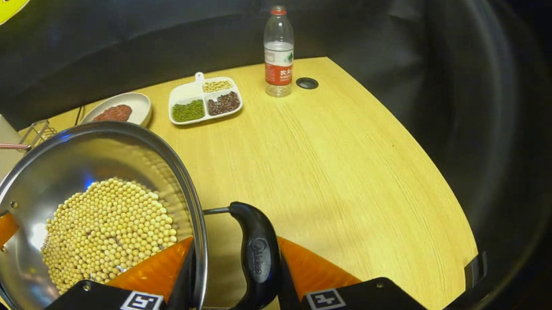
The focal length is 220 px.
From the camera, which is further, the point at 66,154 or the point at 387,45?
the point at 387,45

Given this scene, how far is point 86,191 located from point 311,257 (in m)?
0.25

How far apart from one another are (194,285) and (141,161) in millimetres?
145

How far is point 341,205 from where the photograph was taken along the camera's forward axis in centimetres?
30.7

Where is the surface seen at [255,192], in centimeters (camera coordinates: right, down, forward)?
(-2.9, 6.2, 31.7)

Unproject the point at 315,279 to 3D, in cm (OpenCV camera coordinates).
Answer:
(2.2, 6.7, 8.9)

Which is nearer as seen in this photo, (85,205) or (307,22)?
(85,205)

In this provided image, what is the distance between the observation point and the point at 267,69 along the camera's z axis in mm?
432

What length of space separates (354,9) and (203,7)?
0.43 metres

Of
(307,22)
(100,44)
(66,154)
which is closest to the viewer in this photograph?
(66,154)

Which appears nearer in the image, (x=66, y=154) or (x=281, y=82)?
(x=66, y=154)

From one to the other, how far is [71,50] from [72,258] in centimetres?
54.5

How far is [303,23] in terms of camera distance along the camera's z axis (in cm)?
49.8

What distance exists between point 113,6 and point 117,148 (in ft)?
1.42

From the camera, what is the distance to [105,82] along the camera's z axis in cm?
42.2

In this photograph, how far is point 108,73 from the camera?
0.41 meters

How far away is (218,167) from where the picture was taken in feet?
1.12

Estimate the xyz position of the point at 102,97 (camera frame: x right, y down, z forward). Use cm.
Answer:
(-48.1, -18.8, 45.2)

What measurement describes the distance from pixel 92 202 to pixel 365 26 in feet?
2.63

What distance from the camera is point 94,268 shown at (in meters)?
0.12

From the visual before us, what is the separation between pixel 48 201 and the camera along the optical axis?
0.15 meters

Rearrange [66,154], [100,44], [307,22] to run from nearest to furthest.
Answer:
[66,154], [100,44], [307,22]

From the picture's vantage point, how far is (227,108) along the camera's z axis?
42.1 centimetres
